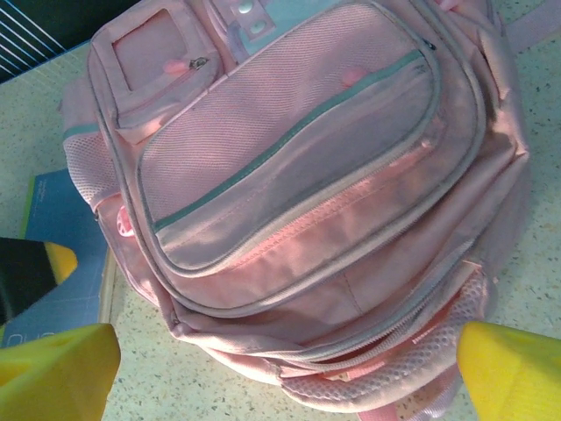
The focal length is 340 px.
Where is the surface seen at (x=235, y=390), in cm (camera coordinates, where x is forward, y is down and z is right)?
(26.2, 13.6, -3.6)

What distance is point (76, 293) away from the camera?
346mm

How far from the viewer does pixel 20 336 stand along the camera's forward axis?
353mm

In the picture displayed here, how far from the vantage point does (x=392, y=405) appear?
20.3cm

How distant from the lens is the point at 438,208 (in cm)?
18.7

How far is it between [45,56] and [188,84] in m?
0.391

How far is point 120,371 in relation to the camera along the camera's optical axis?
0.993ft

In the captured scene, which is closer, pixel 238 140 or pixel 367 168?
pixel 367 168

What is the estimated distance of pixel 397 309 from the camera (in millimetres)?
181

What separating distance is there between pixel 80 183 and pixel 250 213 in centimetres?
20.6

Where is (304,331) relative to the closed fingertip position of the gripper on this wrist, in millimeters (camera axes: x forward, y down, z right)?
(104, 33, 12)

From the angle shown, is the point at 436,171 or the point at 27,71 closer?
the point at 436,171

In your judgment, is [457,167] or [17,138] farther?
[17,138]

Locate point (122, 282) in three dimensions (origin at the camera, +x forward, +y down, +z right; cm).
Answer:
(33.2, 6.7, -15.5)

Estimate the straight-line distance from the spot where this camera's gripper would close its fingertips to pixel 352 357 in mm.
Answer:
105

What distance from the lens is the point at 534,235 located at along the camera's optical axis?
22.4 cm

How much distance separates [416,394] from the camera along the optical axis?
201 millimetres

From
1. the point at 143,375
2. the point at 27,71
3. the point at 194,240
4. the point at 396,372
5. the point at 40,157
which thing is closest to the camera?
the point at 396,372

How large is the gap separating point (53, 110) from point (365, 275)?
483mm

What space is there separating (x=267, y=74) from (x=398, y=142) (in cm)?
11.9

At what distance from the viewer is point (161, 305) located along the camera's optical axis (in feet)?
0.819

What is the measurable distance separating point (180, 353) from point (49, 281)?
0.115 metres

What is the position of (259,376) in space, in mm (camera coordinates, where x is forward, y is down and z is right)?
(209, 99, -13)

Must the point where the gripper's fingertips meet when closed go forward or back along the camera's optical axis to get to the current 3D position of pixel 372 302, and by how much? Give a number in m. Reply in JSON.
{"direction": "forward", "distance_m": 0.094}

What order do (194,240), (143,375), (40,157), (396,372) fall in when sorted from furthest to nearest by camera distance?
(40,157), (143,375), (194,240), (396,372)

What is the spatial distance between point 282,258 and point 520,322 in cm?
15.5

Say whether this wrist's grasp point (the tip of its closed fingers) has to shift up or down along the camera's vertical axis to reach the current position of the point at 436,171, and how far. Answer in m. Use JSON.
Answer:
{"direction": "up", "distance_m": 0.058}
